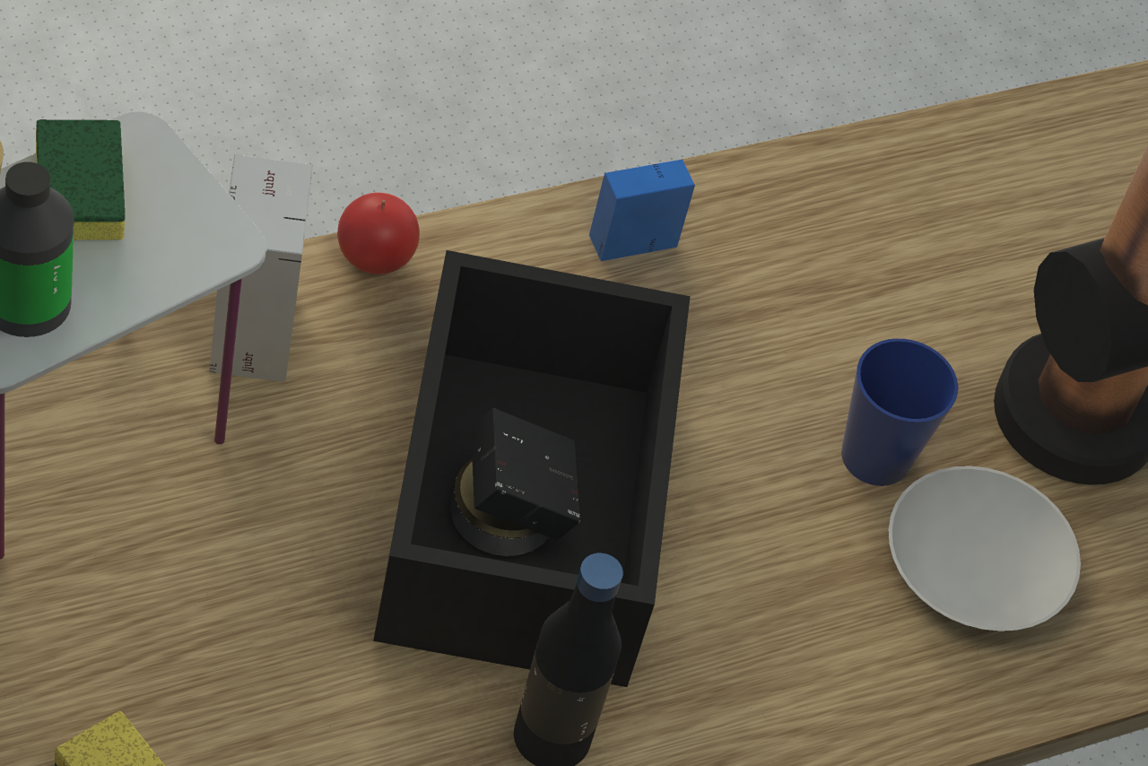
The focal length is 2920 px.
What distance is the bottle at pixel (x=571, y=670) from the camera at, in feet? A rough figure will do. Approx. 7 feet
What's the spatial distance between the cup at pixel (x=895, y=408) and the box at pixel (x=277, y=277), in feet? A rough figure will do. Approx. 2 feet
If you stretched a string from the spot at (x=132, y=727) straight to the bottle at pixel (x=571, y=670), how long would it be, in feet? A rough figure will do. Approx. 1 foot
